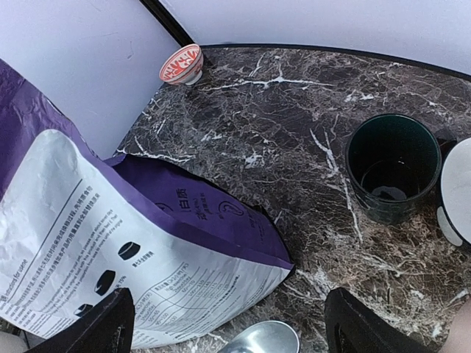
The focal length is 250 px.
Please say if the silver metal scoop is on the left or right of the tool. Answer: Right, that's it.
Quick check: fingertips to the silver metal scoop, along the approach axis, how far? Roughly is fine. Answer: Still 5 centimetres.
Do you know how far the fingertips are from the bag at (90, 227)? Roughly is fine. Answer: Looks like 8 centimetres.
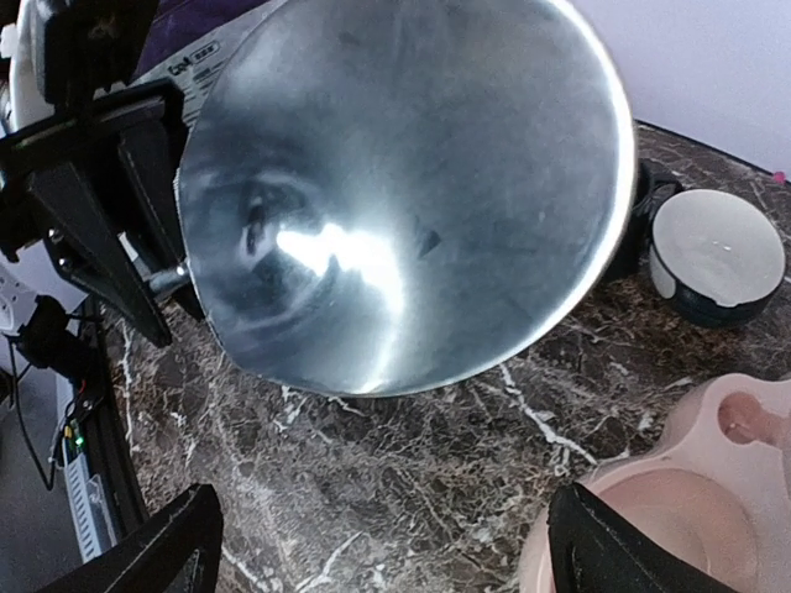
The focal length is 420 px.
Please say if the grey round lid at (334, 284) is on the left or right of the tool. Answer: Left, that's it.
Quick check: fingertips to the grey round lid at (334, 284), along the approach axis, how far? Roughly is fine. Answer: Still 3 centimetres.
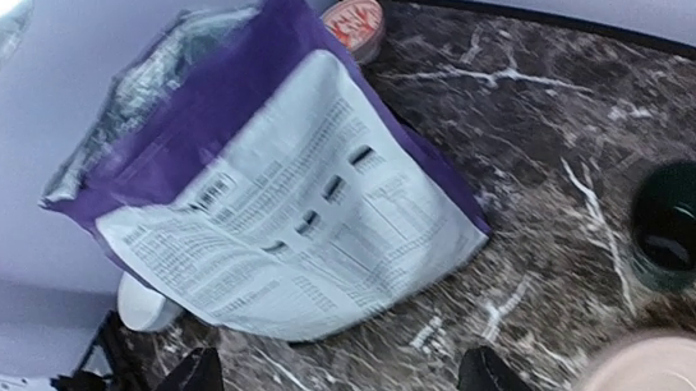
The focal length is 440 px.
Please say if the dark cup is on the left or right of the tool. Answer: Right, that's it.
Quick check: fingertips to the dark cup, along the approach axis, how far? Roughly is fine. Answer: Still 18 centimetres.
